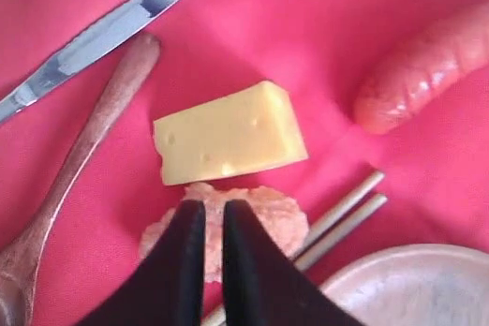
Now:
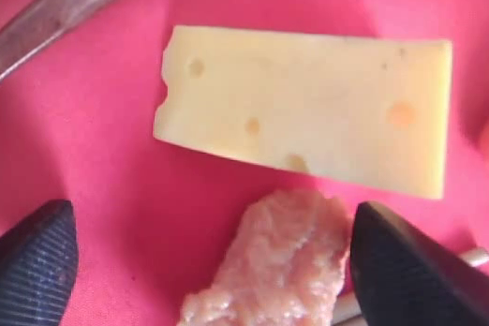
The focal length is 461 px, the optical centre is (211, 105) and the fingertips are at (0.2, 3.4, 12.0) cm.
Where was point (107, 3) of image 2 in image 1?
[112, 123]
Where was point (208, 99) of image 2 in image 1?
[182, 153]
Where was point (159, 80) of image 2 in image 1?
[156, 153]
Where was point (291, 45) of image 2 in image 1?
[208, 109]
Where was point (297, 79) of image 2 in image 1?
[217, 125]
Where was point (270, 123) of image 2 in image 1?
[213, 153]
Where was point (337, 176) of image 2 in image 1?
[254, 167]
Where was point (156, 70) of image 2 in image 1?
[153, 148]
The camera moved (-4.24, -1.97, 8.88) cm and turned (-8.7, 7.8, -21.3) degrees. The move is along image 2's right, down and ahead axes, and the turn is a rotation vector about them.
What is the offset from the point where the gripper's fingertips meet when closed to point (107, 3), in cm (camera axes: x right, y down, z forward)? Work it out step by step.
Same point in image 1: (112, 123)
Lens distortion: small
With the camera's turn undone = (112, 123) rotated by (8.7, -7.8, 21.3) degrees = (57, 2)
Shift in x = 57 - 107 = -50 px
Pixels from centre = 57 - 211 = -154 px
Depth = (focal length * move right - pixels from centre * move ahead) / shift = (461 * (-4.24) - (-154) * 8.88) / (-50) = (-1954.64 - (-1367.52)) / (-50) = -587.12 / (-50) = 11.7 cm
Right of the camera = (x - centre x) * depth / focal length = (107 - 211) * 11.7 / 461 = -2.6 cm
Down from the camera = (y - centre y) * depth / focal length = (3 - 105) * 11.7 / 461 = -2.6 cm
Offset = (right, down, depth) - fingertips = (-2.6, -2.6, 11.7) - (0.2, 3.4, 12.0) = (-2.8, -6.0, -0.3) cm
If I closed now, would that point be between the fingertips? no
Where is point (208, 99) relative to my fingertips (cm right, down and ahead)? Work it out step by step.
Same point in image 1: (182, 153)
Lens distortion: small
With the camera's turn undone = (182, 153) rotated by (8.7, -7.8, 21.3) degrees = (117, 59)
Shift in x = 117 - 208 = -91 px
Pixels from centre = 117 - 211 = -94 px
Depth = (focal length * move right - pixels from centre * move ahead) / shift = (461 * (-4.24) - (-94) * 8.88) / (-91) = (-1954.64 - (-834.72)) / (-91) = -1119.92 / (-91) = 12.3 cm
Right of the camera = (x - centre x) * depth / focal length = (208 - 211) * 12.3 / 461 = -0.1 cm
Down from the camera = (y - centre y) * depth / focal length = (99 - 105) * 12.3 / 461 = -0.2 cm
Offset = (right, down, depth) - fingertips = (-0.1, -0.2, 12.3) - (0.2, 3.4, 12.0) = (-0.3, -3.6, 0.3) cm
If I closed now, would that point be between the fingertips? no
